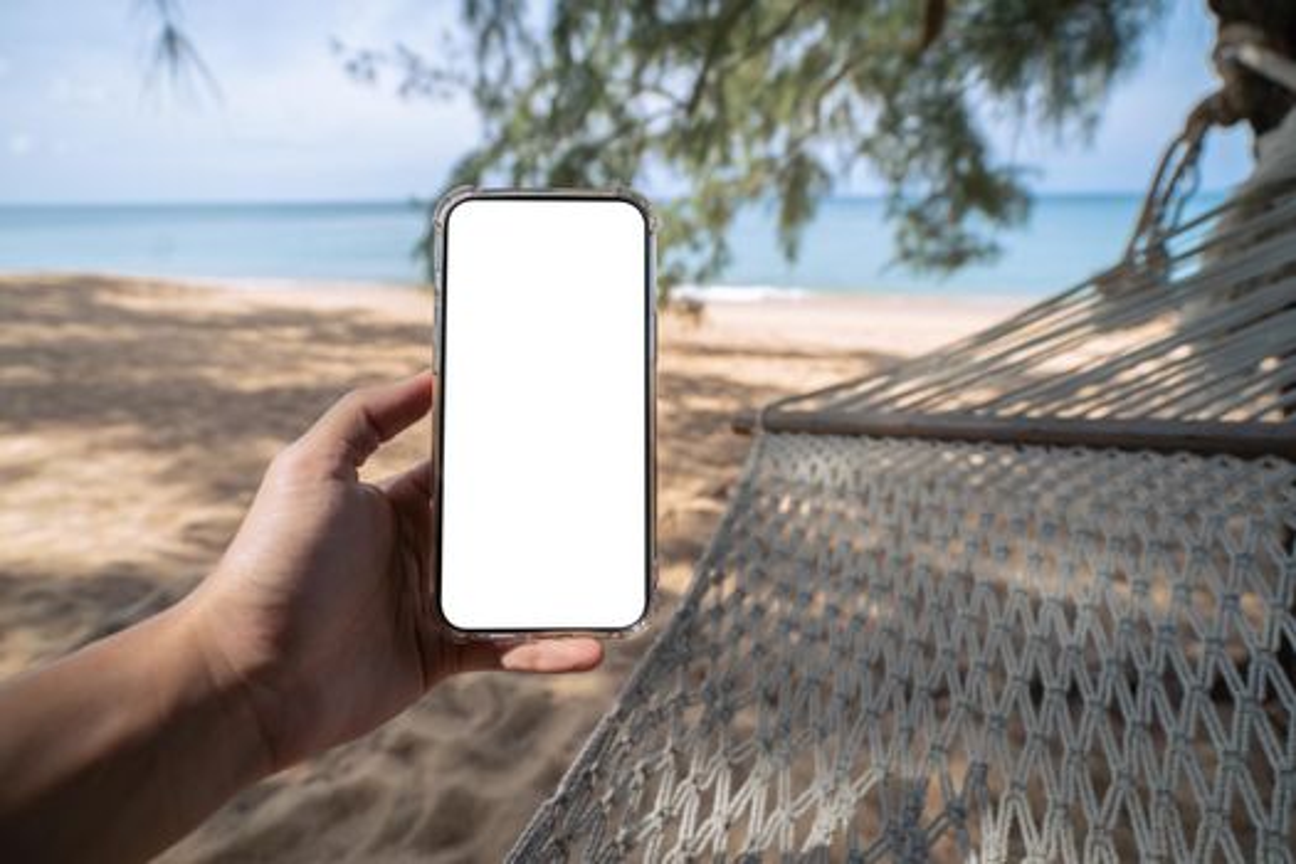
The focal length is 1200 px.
Could you figure out which of the phone frame and pixel column 677, row 689 is farther away? pixel column 677, row 689
Find the distance between the smartphone and the camera. Report lengths in mm. Leave out the unit. 415
Checking: how far is pixel column 494, row 349 from my camera right now (mm)? Leave out the unit. 417
Say the depth of pixel column 591, row 452. Report lengths in mm. Leave out the unit. 418
What is the distance between the camera and pixel column 539, row 287 (mm)? Leave out the unit. 418
What is the true 3D distance from pixel column 539, row 287 to the phone frame at pixel column 440, row 398 (mm)? Leave out the unit. 52
